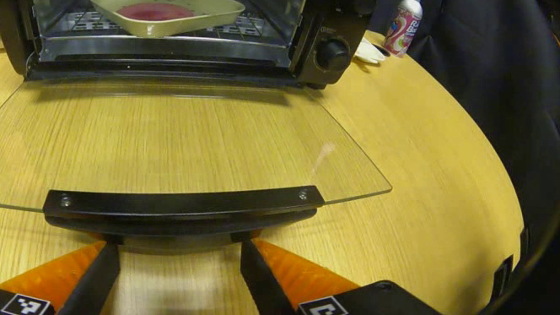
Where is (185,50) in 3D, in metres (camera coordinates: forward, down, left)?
(0.219, -0.113, 0.082)

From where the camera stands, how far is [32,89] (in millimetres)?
165

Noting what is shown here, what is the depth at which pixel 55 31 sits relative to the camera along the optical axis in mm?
165

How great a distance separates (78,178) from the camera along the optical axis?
0.458 ft

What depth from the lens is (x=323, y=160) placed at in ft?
0.756

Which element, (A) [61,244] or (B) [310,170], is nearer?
(A) [61,244]

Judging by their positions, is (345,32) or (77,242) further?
(345,32)

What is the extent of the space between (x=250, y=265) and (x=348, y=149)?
16.1 cm

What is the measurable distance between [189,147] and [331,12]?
0.177m

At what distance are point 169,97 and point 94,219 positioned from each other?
0.517 feet

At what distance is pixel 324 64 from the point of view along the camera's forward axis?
0.239 meters

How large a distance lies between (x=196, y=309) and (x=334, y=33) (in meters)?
0.258

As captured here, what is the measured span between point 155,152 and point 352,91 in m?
0.257

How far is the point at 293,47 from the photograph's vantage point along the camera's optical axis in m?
0.234

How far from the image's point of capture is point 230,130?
0.218 metres

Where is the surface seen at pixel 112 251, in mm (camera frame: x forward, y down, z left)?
(113, 59, 81)

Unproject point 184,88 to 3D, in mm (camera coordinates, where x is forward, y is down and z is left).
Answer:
(234, -74, 88)

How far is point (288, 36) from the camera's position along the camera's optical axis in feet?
0.756

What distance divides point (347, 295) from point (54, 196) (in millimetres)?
133

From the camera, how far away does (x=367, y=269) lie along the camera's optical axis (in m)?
0.176

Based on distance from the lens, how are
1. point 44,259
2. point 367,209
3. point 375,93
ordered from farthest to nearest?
1. point 375,93
2. point 367,209
3. point 44,259

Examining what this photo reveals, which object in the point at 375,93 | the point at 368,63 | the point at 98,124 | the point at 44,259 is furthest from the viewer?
the point at 368,63

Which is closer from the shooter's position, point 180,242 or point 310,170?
point 180,242
